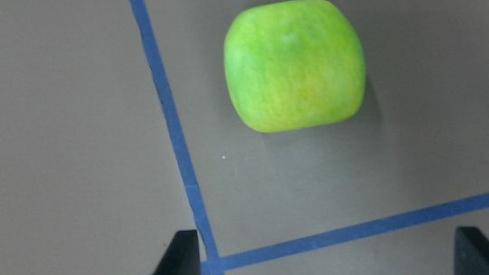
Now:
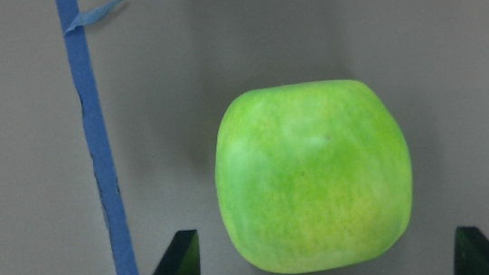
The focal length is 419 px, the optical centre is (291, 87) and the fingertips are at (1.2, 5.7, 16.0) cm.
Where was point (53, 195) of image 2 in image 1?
[126, 95]
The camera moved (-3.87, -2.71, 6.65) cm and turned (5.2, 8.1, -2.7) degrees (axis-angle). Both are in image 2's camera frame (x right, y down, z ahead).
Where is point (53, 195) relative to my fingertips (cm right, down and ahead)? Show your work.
In image 1: (126, 95)
Lens distortion: small
Corrected for the turn = (126, 95) rotated by (-5.2, -8.1, 2.7) degrees = (51, 125)
Parallax in y = 125 - 195 = -70 px
Pixels from centre = 125 - 87 = 38 px
Depth = (focal length * move down - pixels from centre * move ahead) / parallax = (419 * (-2.71) - 38 * 6.65) / (-70) = (-1135.49 - 252.7) / (-70) = -1388.19 / (-70) = 19.8 cm
Right of the camera = (x - centre x) * depth / focal length = (53 - 291) * 19.8 / 419 = -11.2 cm
Down from the camera = (y - centre y) * depth / focal length = (195 - 87) * 19.8 / 419 = 5.1 cm
From the fingertips = (right, down, depth) - fingertips = (-11.2, 5.1, 19.8) - (1.2, 5.7, 16.0) = (-12.4, -0.6, 3.8) cm
Between the fingers? no
